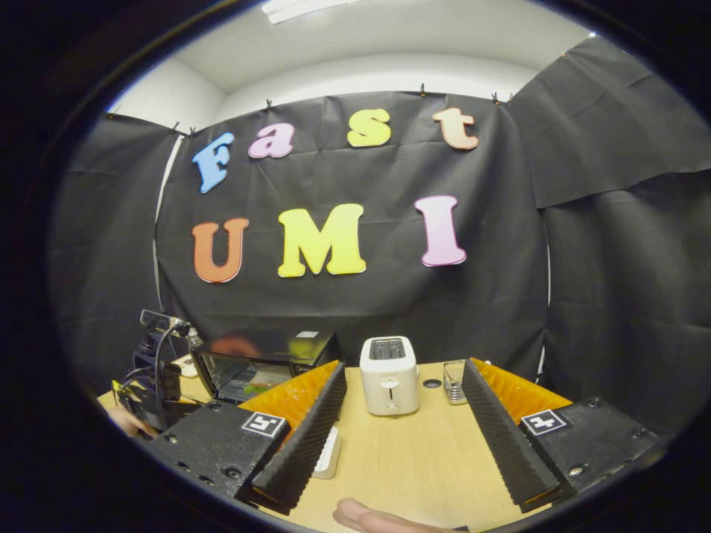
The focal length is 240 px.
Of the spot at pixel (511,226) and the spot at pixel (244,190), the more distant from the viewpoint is the spot at pixel (244,190).
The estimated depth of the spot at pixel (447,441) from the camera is 0.321m.
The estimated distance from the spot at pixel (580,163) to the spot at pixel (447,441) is 0.991m.
